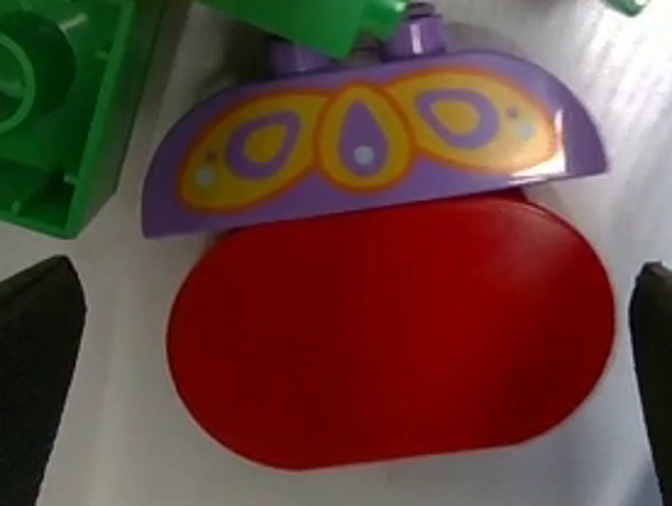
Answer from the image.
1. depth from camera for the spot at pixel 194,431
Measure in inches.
7.0 inches
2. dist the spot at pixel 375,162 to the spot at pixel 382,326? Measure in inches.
0.9 inches
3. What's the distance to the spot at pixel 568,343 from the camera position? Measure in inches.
5.3 inches
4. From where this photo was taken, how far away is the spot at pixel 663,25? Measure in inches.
5.9 inches
